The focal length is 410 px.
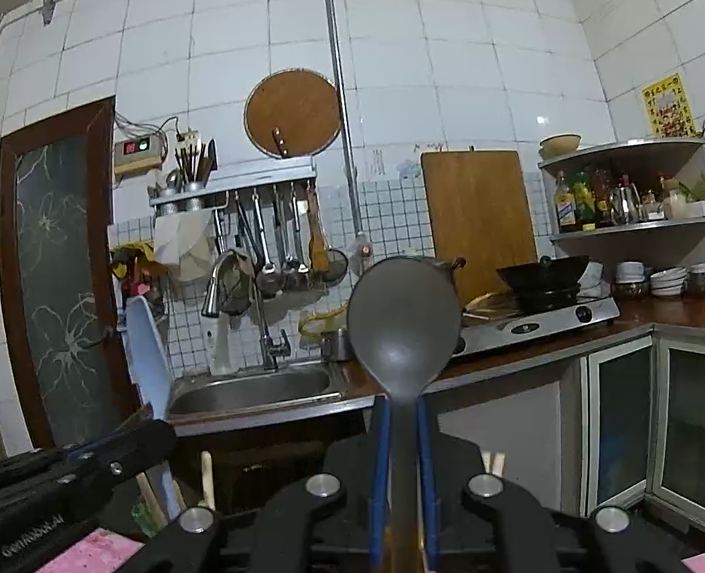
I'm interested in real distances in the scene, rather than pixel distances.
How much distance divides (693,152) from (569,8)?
111.1cm

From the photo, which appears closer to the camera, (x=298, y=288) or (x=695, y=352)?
(x=695, y=352)

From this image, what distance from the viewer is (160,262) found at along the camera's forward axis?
4.022ft

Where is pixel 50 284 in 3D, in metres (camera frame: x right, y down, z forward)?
(-1.243, -0.017, 1.353)

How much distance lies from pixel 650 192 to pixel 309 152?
1.38m

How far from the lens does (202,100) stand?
4.631 ft

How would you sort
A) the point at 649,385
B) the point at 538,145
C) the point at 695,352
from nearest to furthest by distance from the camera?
the point at 695,352 < the point at 649,385 < the point at 538,145

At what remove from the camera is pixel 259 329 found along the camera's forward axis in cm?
144.6

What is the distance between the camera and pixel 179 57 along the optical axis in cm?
139.7

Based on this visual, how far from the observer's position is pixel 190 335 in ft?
4.64

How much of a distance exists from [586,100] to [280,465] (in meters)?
2.03

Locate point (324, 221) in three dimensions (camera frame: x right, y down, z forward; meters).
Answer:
(-0.102, -0.233, 1.463)

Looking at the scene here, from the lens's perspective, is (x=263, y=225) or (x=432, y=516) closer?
(x=432, y=516)

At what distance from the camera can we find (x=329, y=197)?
146.8cm

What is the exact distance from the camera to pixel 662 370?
0.98 meters

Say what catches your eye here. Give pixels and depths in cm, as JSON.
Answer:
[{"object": "dark grey spoon", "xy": [405, 321], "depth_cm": 13.1}, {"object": "blue spoon", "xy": [148, 354], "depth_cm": 17.3}]

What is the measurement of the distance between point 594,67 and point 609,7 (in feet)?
1.20

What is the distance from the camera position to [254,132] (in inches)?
56.19
